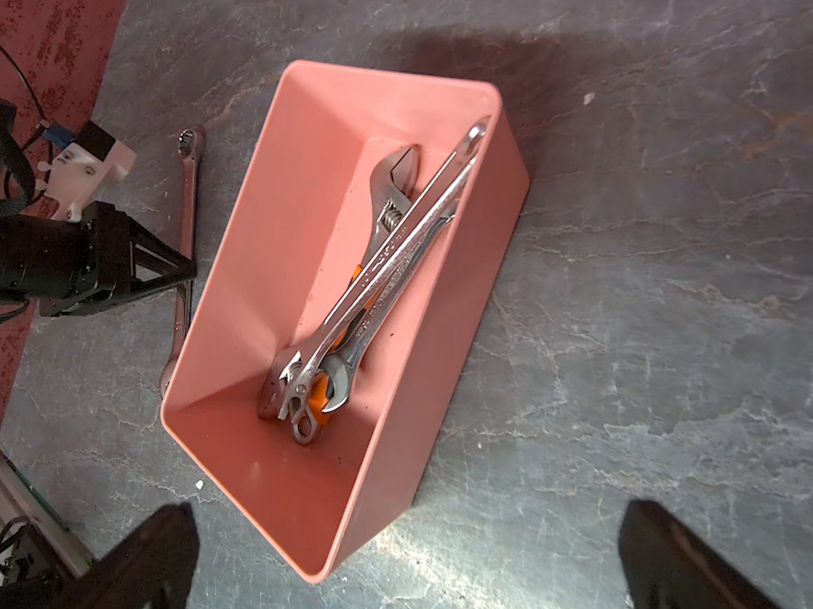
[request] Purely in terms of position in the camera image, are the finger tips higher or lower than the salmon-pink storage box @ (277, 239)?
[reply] lower
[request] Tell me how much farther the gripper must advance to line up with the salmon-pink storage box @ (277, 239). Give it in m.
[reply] 0.238
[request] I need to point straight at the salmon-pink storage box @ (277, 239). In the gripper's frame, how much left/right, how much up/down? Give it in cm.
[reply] 9.0 left / 3.9 down
